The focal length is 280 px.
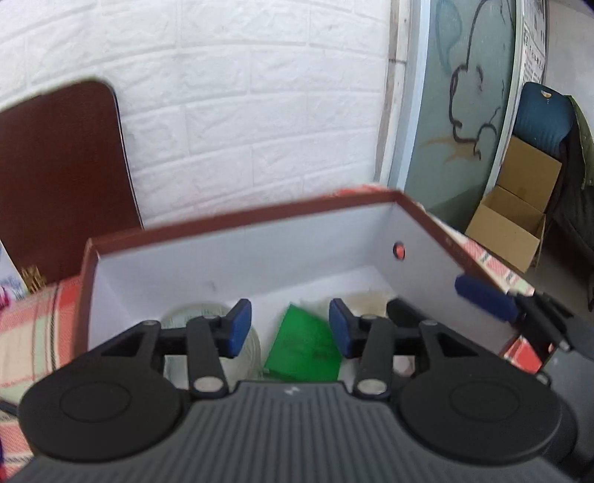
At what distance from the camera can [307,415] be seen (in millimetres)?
50

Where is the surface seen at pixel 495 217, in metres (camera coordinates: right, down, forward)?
(0.833, -0.089, 0.889)

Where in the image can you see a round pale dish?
[197,312]

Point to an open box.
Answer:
(260, 223)

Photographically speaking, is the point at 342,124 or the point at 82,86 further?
the point at 342,124

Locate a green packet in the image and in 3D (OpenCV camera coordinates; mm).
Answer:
(304, 346), at (13, 92, 226)

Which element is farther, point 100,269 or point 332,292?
point 332,292

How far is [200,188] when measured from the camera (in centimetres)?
39.7

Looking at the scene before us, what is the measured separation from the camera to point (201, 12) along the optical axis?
252 mm

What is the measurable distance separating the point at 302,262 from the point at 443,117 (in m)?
0.657

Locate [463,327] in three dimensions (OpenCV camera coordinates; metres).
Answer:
(0.157, 0.079, 0.204)

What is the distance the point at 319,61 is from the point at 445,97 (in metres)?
0.442

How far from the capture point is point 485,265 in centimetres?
33.2

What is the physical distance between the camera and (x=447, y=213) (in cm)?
99.2

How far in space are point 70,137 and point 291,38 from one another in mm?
336

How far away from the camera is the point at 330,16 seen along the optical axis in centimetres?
34.5

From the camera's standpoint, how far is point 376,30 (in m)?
0.403

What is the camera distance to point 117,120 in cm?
25.8

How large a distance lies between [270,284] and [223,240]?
8.2 centimetres

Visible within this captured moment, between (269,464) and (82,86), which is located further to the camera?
(82,86)
